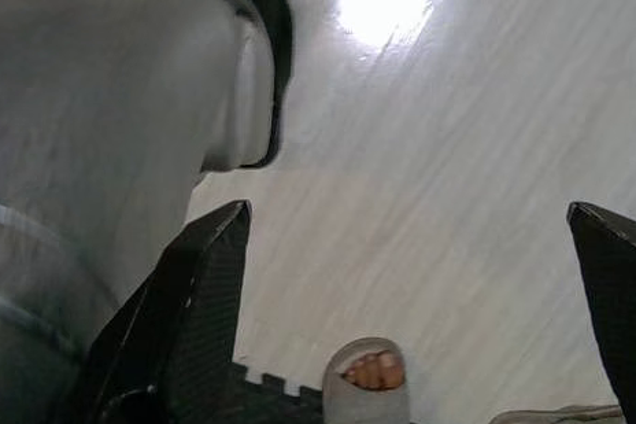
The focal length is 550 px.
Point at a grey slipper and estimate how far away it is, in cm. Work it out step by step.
Position in the image: (366, 408)
Edges: (323, 410), (407, 404)
Apparent size = √((407 - 323)² + (410 - 404)²) = 84 px
Physical size ≈ 10.3 cm
Depth = focal length · physical size / apparent size = 550 · 10.3 / 84 = 67.4 cm
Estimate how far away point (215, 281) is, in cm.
8.5
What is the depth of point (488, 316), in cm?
64.6
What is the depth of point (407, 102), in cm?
57.0
